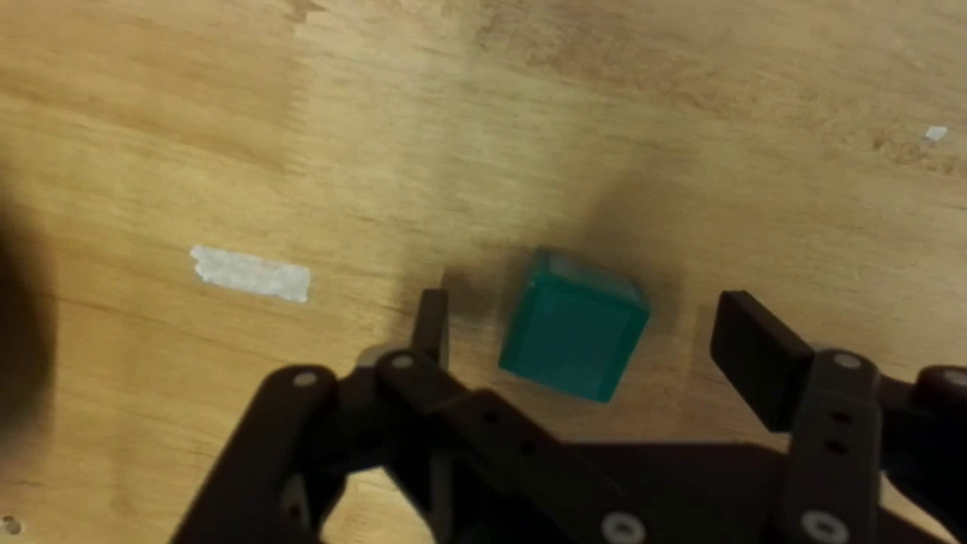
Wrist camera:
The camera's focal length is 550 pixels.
| the green block at (575, 341)_width (cm) | 3 |
| camera-to-white tape strip at (253, 273) distance (cm) | 19 |
